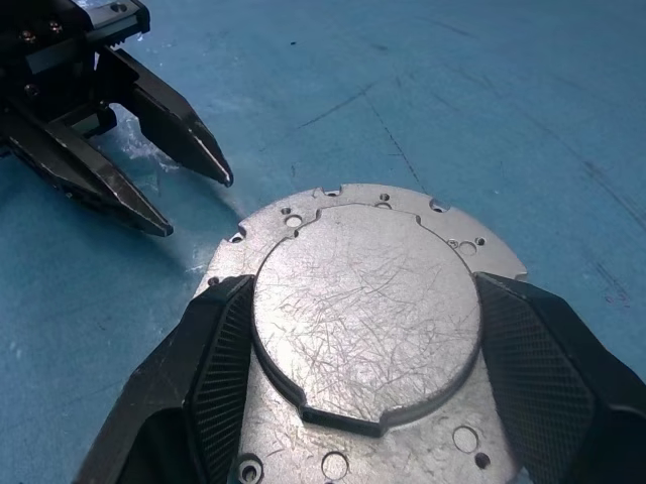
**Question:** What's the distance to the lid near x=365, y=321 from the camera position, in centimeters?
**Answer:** 9.4 centimeters from the camera.

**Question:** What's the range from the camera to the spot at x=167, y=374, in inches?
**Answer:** 2.5 inches or so.

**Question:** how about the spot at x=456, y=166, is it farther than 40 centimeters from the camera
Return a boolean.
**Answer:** false

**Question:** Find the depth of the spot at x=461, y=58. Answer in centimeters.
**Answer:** Roughly 25.9 centimeters from the viewpoint.

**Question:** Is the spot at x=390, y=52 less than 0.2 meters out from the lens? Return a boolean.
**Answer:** false

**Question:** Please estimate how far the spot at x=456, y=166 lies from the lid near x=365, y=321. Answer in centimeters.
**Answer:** Around 13.2 centimeters.

